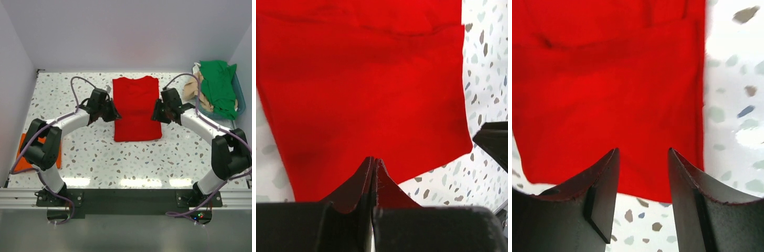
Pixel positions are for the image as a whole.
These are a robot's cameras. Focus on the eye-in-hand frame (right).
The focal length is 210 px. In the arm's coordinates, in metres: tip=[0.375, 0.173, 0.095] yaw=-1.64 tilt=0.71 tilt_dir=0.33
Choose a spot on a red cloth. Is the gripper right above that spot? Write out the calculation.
Red cloth: at (604, 89)
Going straight down, the gripper lands at: (666, 129)
Gap right in the image: about -0.069 m
Gap up in the image: about 0.041 m
Image right, in the arm's axes = (cos(yaw), sin(yaw)) = (cos(-1.64), sin(-1.64)) = (-0.069, -0.998)
Image up, in the arm's axes = (-sin(yaw), cos(yaw)) = (0.998, -0.069)
Move = gap right * image right + gap up * image up = -0.069 * (-0.069, -0.998) + 0.041 * (0.998, -0.069) = (0.046, 0.066) m
Goal = tip + move = (0.375, 0.173) + (0.046, 0.066) = (0.421, 0.239) m
Distance to move = sqrt(0.046^2 + 0.066^2) = 0.080 m
Lined up (within 0.02 m)? 0.080 >= 0.02, so no
